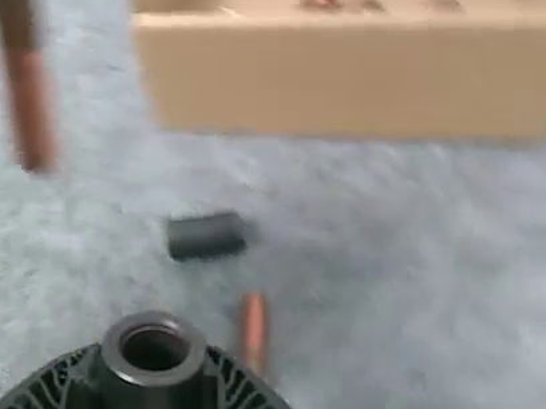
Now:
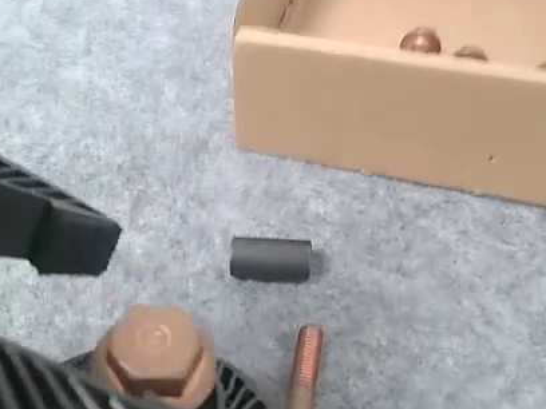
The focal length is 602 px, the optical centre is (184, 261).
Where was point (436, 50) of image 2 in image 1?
[331, 3]
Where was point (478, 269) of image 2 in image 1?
[399, 213]
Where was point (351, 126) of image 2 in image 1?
[262, 95]
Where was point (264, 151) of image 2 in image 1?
[185, 132]
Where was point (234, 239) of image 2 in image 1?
[171, 223]
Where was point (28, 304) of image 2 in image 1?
out of view
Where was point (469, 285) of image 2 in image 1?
[392, 230]
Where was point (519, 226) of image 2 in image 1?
[434, 165]
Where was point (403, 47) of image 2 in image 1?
[304, 9]
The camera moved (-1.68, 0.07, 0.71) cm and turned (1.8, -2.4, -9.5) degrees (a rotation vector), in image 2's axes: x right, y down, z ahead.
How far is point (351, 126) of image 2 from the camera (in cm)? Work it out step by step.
In image 1: (262, 95)
Lens distortion: small
Corrected for the turn = (262, 95) rotated by (-1.8, 2.4, 9.5) degrees = (312, 131)
Parallax in x = 312 - 351 = -39 px
Pixels from centre = 312 - 184 = 128 px
Depth = (focal length × move right - pixels from centre × move ahead) / parallax = (602 × (-1.68) - 128 × 0.71) / (-39) = (-1011.36 - 90.88) / (-39) = -1102.24 / (-39) = 28.3 cm
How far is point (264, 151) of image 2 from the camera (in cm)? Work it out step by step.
In image 1: (185, 132)
Lens distortion: small
Corrected for the turn = (185, 132) rotated by (-1.8, 2.4, 9.5) degrees = (230, 155)
Parallax in x = 230 - 264 = -34 px
Pixels from centre = 230 - 184 = 46 px
Depth = (focal length × move right - pixels from centre × move ahead) / parallax = (602 × (-1.68) - 46 × 0.71) / (-34) = (-1011.36 - 32.66) / (-34) = -1044.02 / (-34) = 30.7 cm
